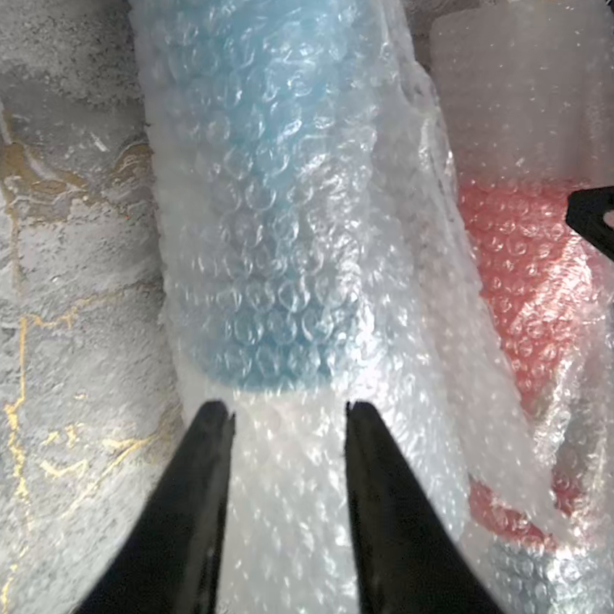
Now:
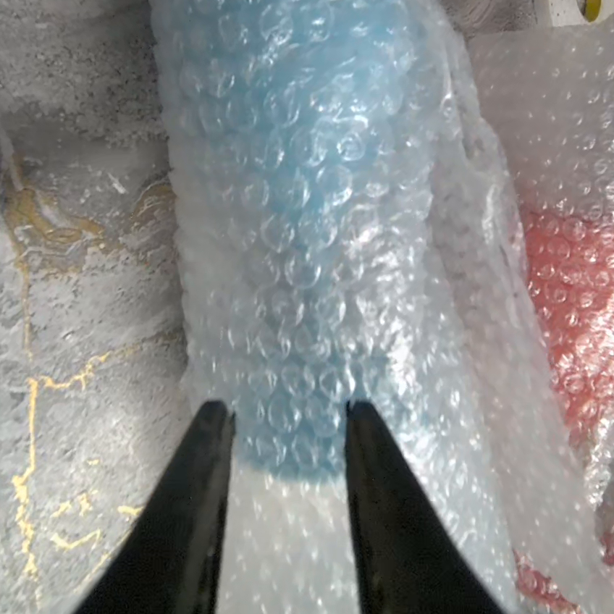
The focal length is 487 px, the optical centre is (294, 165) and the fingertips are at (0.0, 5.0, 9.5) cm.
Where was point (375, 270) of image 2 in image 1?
[323, 191]
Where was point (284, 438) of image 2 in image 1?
[249, 350]
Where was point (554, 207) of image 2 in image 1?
[513, 167]
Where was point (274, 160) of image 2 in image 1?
[234, 98]
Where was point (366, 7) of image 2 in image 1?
out of view
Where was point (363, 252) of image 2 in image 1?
[313, 176]
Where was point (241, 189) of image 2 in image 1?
[206, 126]
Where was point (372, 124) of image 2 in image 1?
[319, 66]
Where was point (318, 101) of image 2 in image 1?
[271, 44]
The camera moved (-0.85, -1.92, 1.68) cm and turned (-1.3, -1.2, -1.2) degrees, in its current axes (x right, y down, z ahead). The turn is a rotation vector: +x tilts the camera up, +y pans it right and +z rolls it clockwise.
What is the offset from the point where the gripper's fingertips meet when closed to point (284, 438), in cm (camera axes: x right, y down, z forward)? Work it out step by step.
Same point in image 1: (249, 350)
Lens distortion: small
Corrected for the turn = (249, 350) rotated by (1.3, 1.2, 1.2) degrees = (256, 336)
Disparity in y = 336 − 438 = -102 px
Pixels from centre = 336 − 165 = 171 px
Depth = (focal length × move down − pixels from centre × move ahead) / disparity = (487 × (-1.92) − 171 × 1.68) / (-102) = (-935.04 − 287.28) / (-102) = -1222.32 / (-102) = 12.0 cm
Right of the camera ≈ -0.2 cm
Down from the camera ≈ 6.3 cm
Offset = (right, down, depth) − fingertips = (-0.2, 6.3, 12.0) − (0.0, 5.0, 9.5) = (-0.2, 1.3, 2.5) cm
Between the fingers? no
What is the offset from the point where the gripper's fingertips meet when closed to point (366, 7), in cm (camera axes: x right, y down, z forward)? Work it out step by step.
Same point in image 1: out of view, so can't triangulate
Depth by eye ≈ 13.1 cm
Right of the camera ≈ 1.9 cm
Down from the camera ≈ -4.0 cm
Offset = (right, down, depth) − fingertips = (1.9, -4.0, 13.1) − (0.0, 5.0, 9.5) = (1.9, -9.0, 3.6) cm
Between the fingers? no
